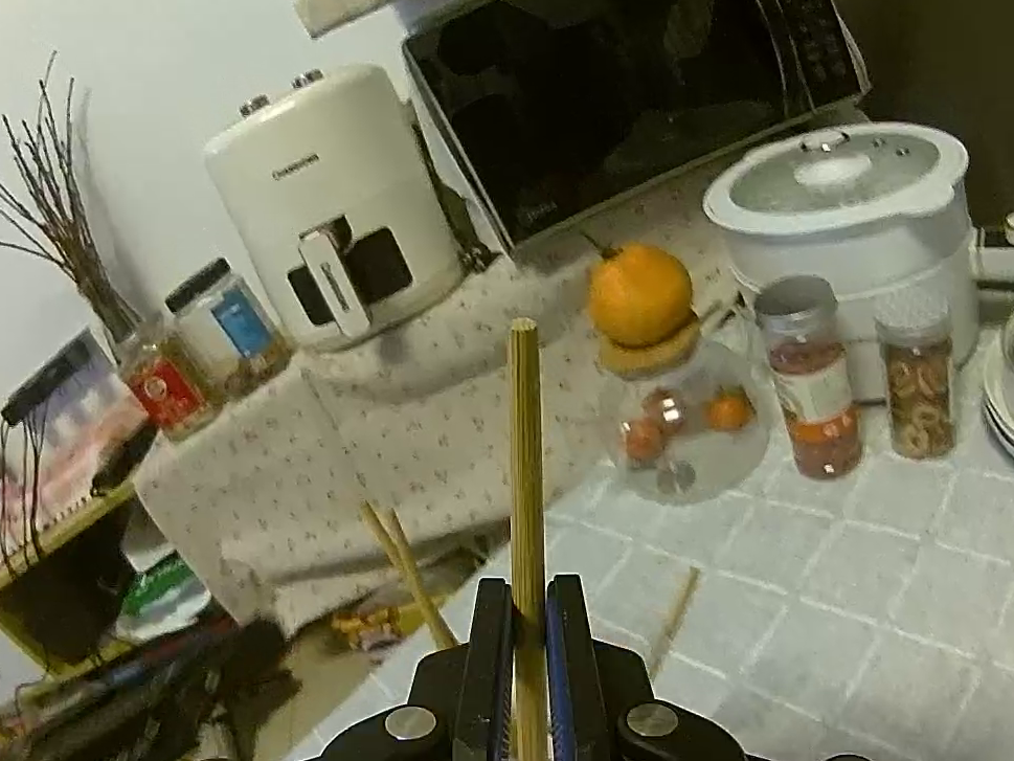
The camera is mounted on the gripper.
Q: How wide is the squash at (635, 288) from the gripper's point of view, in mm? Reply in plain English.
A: The physical width of the squash at (635, 288) comes out to 75 mm.
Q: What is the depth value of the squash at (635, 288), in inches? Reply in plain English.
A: From where the picture was taken, the squash at (635, 288) is about 17.5 in away.
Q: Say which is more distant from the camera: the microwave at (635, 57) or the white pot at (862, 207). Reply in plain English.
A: Checking the microwave at (635, 57) against the white pot at (862, 207), the farther from the camera turns out to be the microwave.
